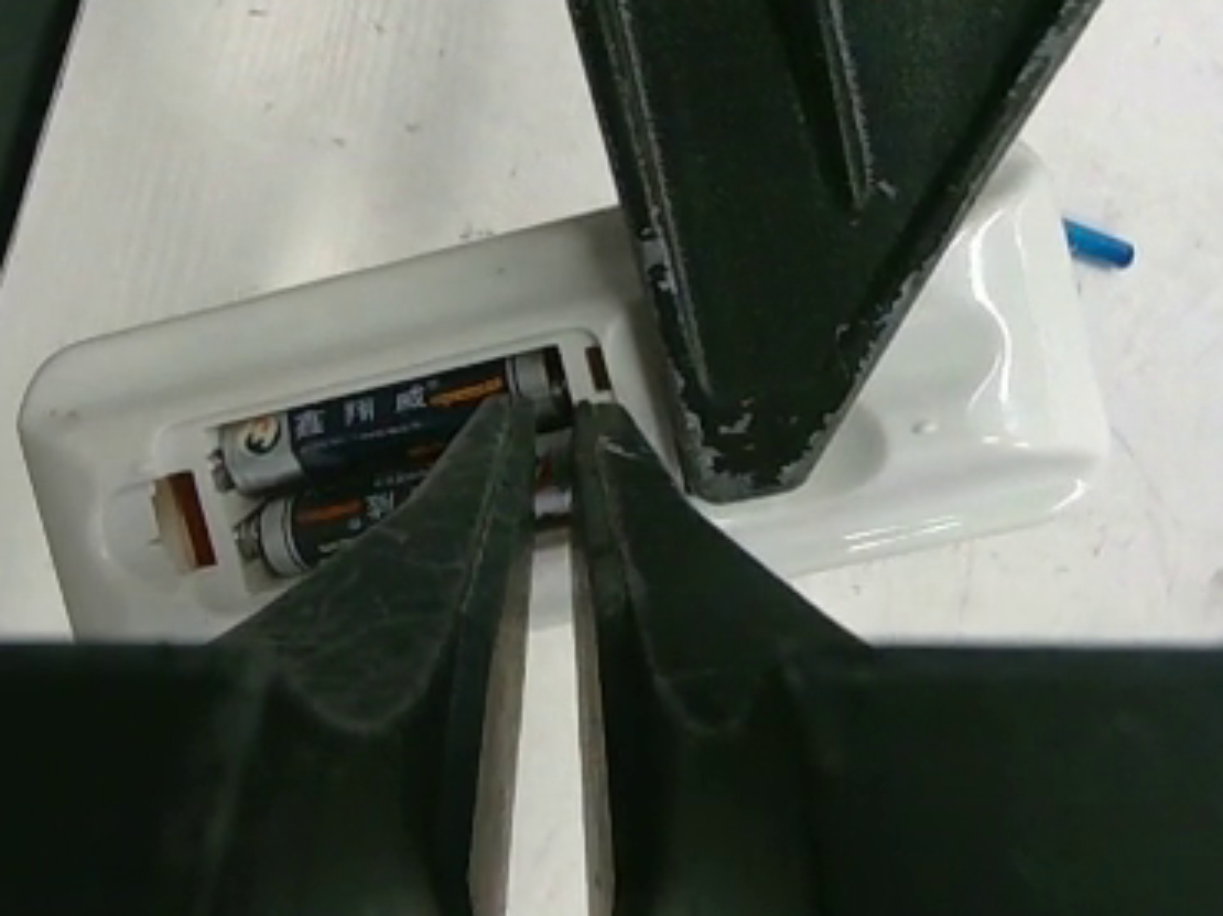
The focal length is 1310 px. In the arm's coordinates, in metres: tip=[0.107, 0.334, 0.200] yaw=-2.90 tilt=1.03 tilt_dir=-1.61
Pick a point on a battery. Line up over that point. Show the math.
Battery: pixel (391, 421)
Where the gripper would land: (534, 433)
Offset right in the image: about -0.014 m
Offset up in the image: about 0.001 m
Image right, in the arm's axes = (cos(yaw), sin(yaw)) = (cos(-2.90), sin(-2.90)) = (-0.971, -0.239)
Image up, in the arm's axes = (-sin(yaw), cos(yaw)) = (0.239, -0.971)
Move = offset right * image right + offset up * image up = -0.014 * (-0.971, -0.239) + 0.001 * (0.239, -0.971) = (0.014, 0.002) m
Target = tip + move = (0.107, 0.334) + (0.014, 0.002) = (0.121, 0.336) m
Length of the move = sqrt(0.014^2 + 0.002^2) = 0.014 m
Lined up already (within 0.02 m)? 0.014 < 0.02, so yes
